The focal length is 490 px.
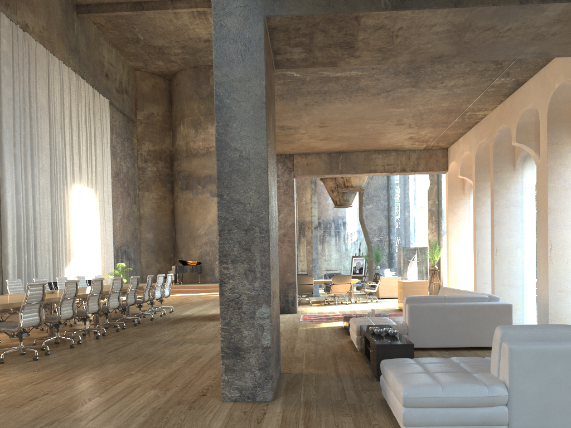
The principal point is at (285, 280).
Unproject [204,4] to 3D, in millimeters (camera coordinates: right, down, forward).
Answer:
(-3111, -10663, 18918)

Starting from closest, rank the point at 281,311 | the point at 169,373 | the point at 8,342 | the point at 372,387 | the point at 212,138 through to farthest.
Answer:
the point at 372,387
the point at 169,373
the point at 8,342
the point at 281,311
the point at 212,138

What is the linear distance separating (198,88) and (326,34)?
74.6ft

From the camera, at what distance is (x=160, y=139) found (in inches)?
1043

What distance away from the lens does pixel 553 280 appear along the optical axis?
22.4 feet

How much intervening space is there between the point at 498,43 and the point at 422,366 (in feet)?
10.7

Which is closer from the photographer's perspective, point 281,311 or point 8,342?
point 8,342

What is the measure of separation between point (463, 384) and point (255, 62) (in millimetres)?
3038

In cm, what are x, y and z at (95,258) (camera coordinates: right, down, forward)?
(-776, -90, 2002)

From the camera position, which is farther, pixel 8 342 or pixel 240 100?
pixel 8 342

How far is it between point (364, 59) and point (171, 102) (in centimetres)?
2441

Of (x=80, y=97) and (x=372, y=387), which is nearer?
(x=372, y=387)

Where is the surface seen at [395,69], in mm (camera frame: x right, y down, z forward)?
(1522, -2922, 6806)

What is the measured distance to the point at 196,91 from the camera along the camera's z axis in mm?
25351

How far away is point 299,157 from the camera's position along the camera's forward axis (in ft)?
38.6

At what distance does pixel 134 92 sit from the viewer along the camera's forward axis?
2547 cm

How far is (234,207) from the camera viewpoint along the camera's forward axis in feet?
13.7

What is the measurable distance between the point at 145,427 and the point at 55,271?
49.2 ft

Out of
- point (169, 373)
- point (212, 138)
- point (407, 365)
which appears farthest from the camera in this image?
point (212, 138)

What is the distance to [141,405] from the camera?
4173mm

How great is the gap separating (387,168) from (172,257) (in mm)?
17853

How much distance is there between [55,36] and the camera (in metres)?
17.5

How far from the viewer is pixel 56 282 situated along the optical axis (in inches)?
609
